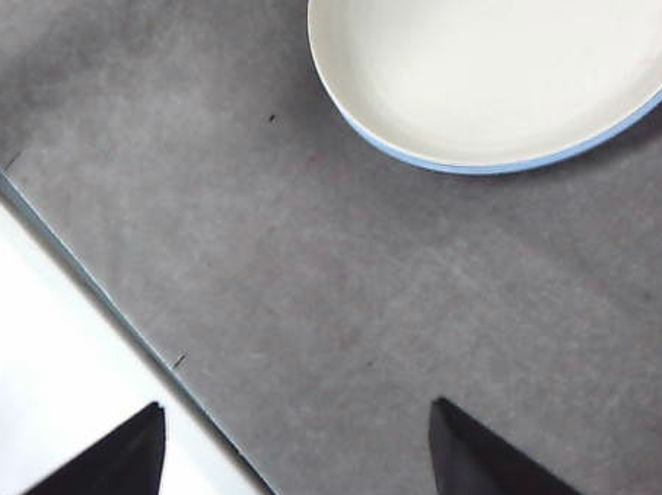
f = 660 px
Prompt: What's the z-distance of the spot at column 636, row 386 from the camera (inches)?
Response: 11.4in

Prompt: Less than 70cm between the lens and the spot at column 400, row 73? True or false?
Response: true

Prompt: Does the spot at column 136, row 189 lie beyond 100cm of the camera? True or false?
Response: false

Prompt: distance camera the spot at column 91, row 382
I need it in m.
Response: 0.386m

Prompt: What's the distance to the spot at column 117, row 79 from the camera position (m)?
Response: 0.464m

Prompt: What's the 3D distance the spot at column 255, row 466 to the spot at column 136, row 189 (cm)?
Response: 19.7cm

